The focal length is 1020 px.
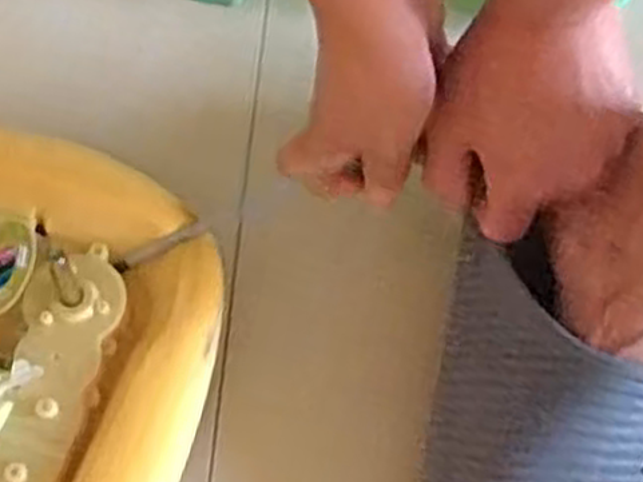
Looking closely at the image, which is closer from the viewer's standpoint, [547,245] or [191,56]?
[547,245]

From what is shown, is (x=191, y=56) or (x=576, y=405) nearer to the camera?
(x=576, y=405)

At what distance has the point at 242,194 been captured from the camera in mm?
576

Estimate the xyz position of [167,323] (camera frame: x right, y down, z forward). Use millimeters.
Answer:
(-74, 40, 482)

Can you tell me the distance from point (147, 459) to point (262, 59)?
266 mm

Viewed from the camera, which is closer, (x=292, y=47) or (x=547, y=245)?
(x=547, y=245)

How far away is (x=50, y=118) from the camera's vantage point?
23.66 inches

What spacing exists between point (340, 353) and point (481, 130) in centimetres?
18.9

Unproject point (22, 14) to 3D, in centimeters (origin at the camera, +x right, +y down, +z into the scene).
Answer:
(-18.8, -14.3, 62.5)

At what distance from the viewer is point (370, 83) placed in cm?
40.3

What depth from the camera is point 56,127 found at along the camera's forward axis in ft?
1.966

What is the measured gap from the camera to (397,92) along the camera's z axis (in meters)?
0.412

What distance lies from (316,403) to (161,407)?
0.392ft

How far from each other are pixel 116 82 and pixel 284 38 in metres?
0.105

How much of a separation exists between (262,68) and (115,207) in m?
0.145

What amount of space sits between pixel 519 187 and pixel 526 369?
8.5cm

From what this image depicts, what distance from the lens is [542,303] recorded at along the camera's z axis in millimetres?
469

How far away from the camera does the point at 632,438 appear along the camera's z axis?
466 millimetres

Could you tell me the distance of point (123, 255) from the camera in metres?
0.514

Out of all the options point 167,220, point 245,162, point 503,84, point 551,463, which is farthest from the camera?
point 245,162

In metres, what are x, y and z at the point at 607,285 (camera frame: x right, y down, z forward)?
(0.122, 0.019, 0.449)

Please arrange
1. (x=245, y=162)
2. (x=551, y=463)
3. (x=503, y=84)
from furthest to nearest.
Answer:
(x=245, y=162), (x=551, y=463), (x=503, y=84)

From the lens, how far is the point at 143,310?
19.83 inches
